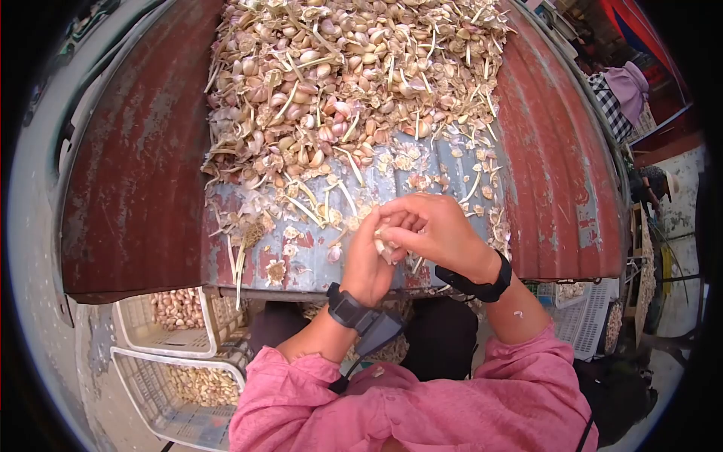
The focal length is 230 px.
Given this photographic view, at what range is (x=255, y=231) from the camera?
32.2 cm

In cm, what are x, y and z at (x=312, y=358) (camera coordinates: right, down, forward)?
(-5.9, 16.0, 24.2)

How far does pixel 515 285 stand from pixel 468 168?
279mm

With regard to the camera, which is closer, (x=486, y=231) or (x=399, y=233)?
(x=399, y=233)

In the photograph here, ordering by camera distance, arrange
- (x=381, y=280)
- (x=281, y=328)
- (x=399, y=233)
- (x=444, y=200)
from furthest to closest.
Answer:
(x=281, y=328) > (x=381, y=280) > (x=399, y=233) > (x=444, y=200)

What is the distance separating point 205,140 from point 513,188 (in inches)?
23.30

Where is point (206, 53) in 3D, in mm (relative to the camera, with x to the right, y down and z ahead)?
(-253, -281, 231)

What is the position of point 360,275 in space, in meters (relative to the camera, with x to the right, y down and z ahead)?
(-0.001, 0.057, 0.264)

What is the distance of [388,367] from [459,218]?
1.188ft

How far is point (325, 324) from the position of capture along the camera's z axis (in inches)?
10.31

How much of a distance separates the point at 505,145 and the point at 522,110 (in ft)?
0.306

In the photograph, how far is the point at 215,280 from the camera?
1.026 feet

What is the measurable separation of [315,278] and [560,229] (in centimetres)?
41.4

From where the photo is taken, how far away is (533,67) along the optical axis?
11.17 inches

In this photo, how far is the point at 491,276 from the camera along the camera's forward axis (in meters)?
0.216

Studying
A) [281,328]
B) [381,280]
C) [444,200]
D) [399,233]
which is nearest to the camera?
[444,200]

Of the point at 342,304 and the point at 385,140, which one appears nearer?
the point at 342,304

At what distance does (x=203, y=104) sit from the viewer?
10.94 inches

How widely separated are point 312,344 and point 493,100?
59.6 centimetres

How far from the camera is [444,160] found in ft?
1.427

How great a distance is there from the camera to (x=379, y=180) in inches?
15.54

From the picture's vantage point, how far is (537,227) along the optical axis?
33.9 cm

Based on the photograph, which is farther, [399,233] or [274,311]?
[274,311]
